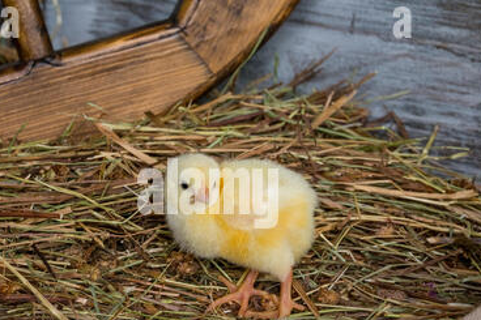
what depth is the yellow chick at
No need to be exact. 50 centimeters
